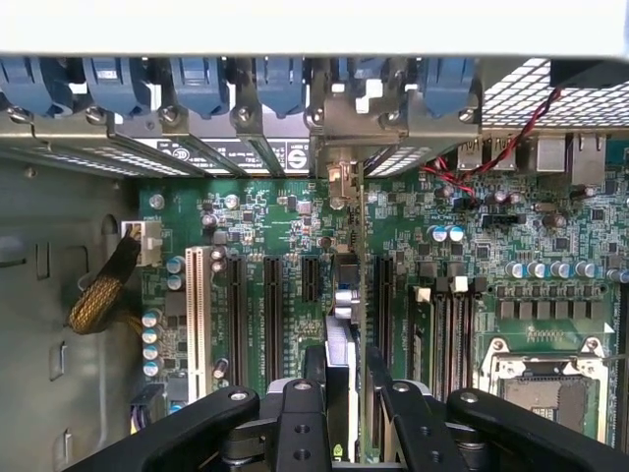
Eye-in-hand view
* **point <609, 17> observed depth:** 65mm
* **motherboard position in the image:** <472, 247>
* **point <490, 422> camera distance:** 91mm
